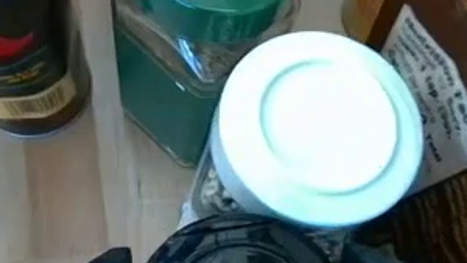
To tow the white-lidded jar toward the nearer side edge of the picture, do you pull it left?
no
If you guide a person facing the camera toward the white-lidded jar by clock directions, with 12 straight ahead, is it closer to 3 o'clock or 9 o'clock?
9 o'clock
